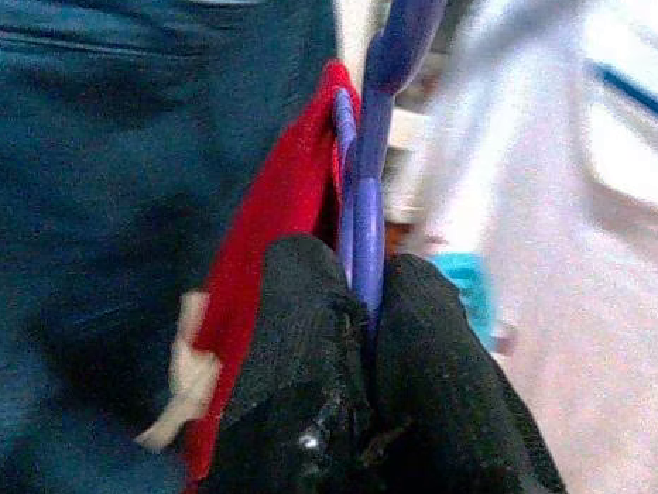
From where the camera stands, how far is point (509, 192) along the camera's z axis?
0.354 m

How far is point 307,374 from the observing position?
0.208 feet

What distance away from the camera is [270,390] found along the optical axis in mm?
63

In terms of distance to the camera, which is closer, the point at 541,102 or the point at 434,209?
the point at 541,102

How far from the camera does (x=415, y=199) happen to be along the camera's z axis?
0.432m

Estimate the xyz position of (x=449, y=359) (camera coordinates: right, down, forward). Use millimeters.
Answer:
(14, 13, 68)

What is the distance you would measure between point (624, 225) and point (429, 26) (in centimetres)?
24.7

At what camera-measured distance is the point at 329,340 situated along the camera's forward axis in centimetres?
6.8

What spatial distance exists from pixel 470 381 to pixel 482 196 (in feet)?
1.068

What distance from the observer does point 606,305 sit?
301 millimetres

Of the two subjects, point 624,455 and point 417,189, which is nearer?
point 624,455

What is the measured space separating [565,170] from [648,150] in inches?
1.89

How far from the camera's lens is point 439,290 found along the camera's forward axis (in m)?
0.083

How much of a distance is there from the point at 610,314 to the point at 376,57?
266mm

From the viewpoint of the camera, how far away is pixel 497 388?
6.6cm

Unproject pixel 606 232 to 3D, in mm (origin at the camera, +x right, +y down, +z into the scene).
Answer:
(140, -8, 293)

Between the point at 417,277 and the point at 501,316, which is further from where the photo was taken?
the point at 501,316
